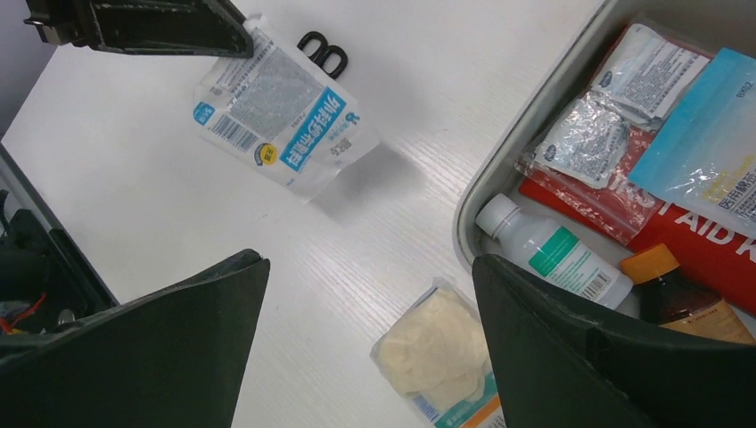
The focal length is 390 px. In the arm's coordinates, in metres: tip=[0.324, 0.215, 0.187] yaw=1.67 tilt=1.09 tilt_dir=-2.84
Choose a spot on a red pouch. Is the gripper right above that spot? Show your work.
Red pouch: at (715, 253)
Spot straight below the gripper: (448, 271)
Gap right in the image ≈ 0.168 m
Gap up in the image ≈ 0.010 m
Image right, in the arm's axes = (cos(yaw), sin(yaw)) = (cos(1.67), sin(1.67)) = (-0.099, 0.995)
Image up, in the arm's axes = (-sin(yaw), cos(yaw)) = (-0.995, -0.099)
Move = gap right × image right + gap up × image up = 0.168 × (-0.099, 0.995) + 0.010 × (-0.995, -0.099) = (-0.027, 0.166) m
New position = tip + move = (0.324, 0.215) + (-0.027, 0.166) = (0.297, 0.381) m
Length of the move = √((-0.027)² + 0.166²) = 0.168 m
Lined up (within 0.02 m)? 0.168 ≥ 0.02, so no
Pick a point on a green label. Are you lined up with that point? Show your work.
Green label: at (562, 241)
Spot straight below the gripper: (448, 271)
Gap right in the image ≈ 0.082 m
Gap up in the image ≈ 0.018 m
Image right, in the arm's axes = (cos(yaw), sin(yaw)) = (cos(1.67), sin(1.67)) = (-0.099, 0.995)
Image up, in the arm's axes = (-sin(yaw), cos(yaw)) = (-0.995, -0.099)
Move = gap right × image right + gap up × image up = 0.082 × (-0.099, 0.995) + 0.018 × (-0.995, -0.099) = (-0.026, 0.080) m
New position = tip + move = (0.324, 0.215) + (-0.026, 0.080) = (0.298, 0.295) m
Length of the move = √((-0.026)² + 0.080²) = 0.084 m
Lined up (within 0.02 m)? 0.084 ≥ 0.02, so no
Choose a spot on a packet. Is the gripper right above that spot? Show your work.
Packet: at (276, 113)
Spot straight below the gripper: (448, 271)
Gap right in the image ≈ -0.089 m
Gap up in the image ≈ 0.099 m
Image right, in the arm's axes = (cos(yaw), sin(yaw)) = (cos(1.67), sin(1.67)) = (-0.099, 0.995)
Image up, in the arm's axes = (-sin(yaw), cos(yaw)) = (-0.995, -0.099)
Move = gap right × image right + gap up × image up = -0.089 × (-0.099, 0.995) + 0.099 × (-0.995, -0.099) = (-0.090, -0.098) m
New position = tip + move = (0.324, 0.215) + (-0.090, -0.098) = (0.234, 0.117) m
Length of the move = √((-0.090)² + (-0.098)²) = 0.133 m
Lined up (within 0.02 m)? 0.133 ≥ 0.02, so no
